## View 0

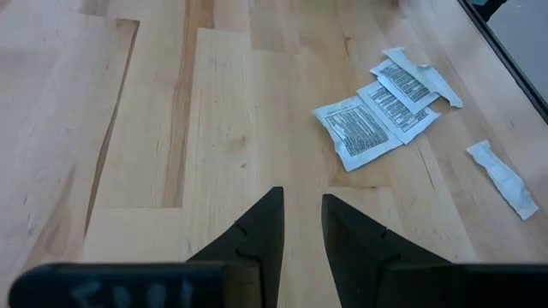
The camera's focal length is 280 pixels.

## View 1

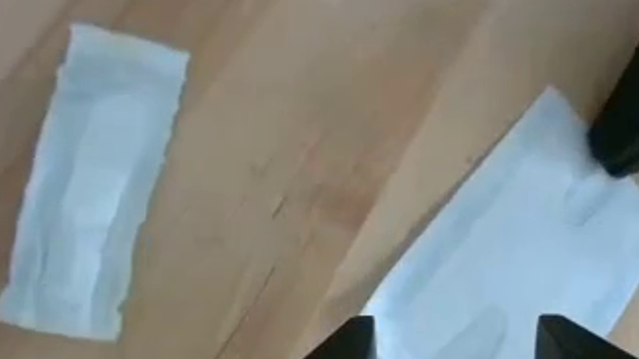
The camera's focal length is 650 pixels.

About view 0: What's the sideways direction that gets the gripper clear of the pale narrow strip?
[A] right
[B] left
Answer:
[B] left
